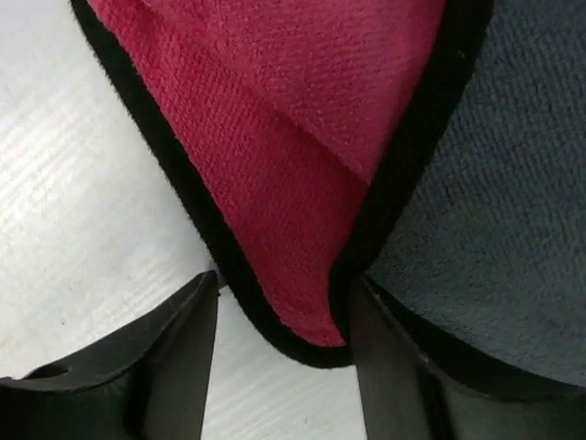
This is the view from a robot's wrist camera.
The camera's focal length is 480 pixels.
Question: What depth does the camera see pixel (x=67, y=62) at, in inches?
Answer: About 4.8 inches.

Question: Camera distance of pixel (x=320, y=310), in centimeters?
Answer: About 15.0 centimeters.

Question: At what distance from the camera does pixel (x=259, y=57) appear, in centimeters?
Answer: About 11.2 centimeters.

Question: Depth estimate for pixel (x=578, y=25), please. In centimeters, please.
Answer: About 11.6 centimeters.

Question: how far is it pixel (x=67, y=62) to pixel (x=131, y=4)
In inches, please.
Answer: About 1.0 inches.

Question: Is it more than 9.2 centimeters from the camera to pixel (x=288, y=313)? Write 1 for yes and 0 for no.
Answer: 1

